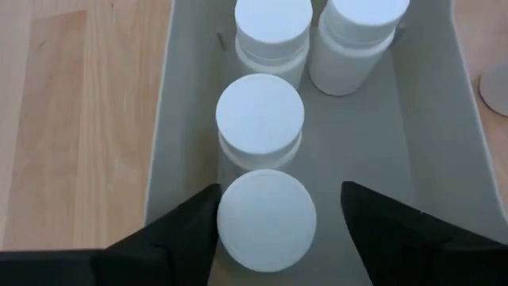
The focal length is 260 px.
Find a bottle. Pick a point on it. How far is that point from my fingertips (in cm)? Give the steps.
Where the fingertips would meet: pixel (279, 190), depth ~ 11.0 cm
Bottle: pixel (266, 214), depth ~ 8.4 cm
Ahead = object depth - fingertip depth = 8.4 - 11.0 = -2.6 cm
Right of the fingertips ~ -0.7 cm
Down from the fingertips ~ 0.3 cm
Distance = sqrt(ahead**2 + right**2 + down**2) = sqrt((-2.6)**2 + (-0.7)**2 + 0.3**2) = 2.7 cm
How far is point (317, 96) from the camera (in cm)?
17.7
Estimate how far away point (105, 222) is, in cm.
16.4
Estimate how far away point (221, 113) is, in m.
0.099
